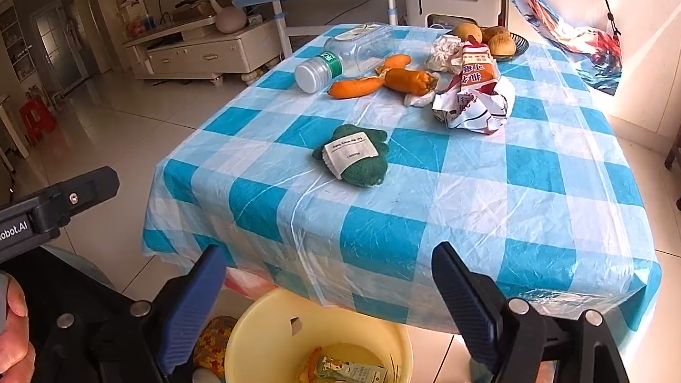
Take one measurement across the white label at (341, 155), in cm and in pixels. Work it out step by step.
True span: about 3.9 cm
Edge pixels: (327, 165), (369, 139)
Apparent span = sqrt((369 - 327)^2 + (165 - 139)^2) = 49 px
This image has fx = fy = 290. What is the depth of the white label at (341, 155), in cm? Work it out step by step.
Depth = focal length * true span / apparent span = 290 * 3.9 / 49 = 23.1 cm
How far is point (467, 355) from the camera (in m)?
0.427
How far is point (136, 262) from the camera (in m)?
0.723
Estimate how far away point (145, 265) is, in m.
0.710
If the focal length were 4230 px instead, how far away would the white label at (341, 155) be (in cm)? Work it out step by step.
Depth = focal length * true span / apparent span = 4230 * 3.9 / 49 = 336.7 cm
